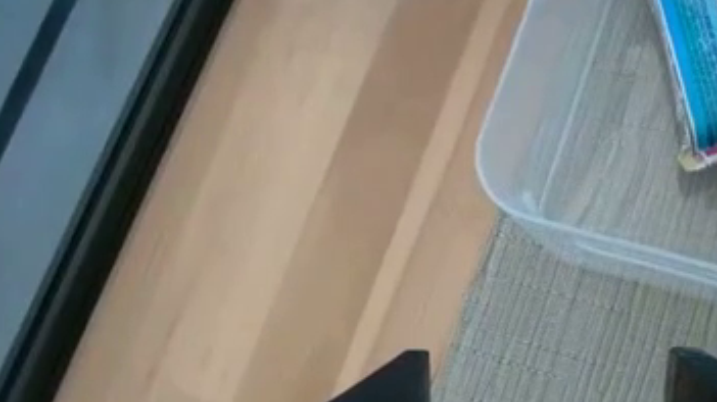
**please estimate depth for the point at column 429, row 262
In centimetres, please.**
Approximately 31.0 cm.

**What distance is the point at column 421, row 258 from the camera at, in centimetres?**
I'd estimate 31.3 cm.

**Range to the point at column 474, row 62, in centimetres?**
About 33.8 cm.

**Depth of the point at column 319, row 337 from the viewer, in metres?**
Looks like 0.319 m.

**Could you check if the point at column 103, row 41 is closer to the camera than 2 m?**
Yes.

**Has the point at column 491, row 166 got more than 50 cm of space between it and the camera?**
No.

